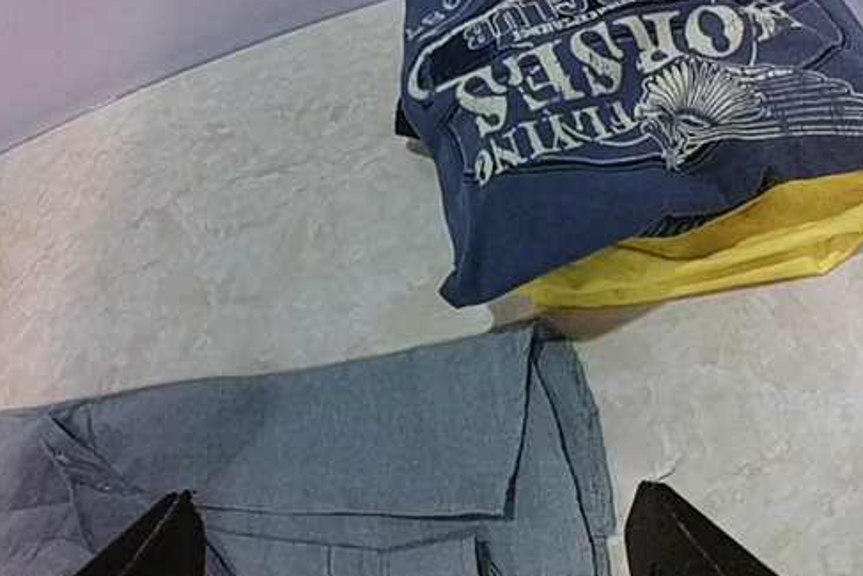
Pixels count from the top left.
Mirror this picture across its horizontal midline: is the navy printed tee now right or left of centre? right
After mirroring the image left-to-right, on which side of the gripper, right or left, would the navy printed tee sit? left
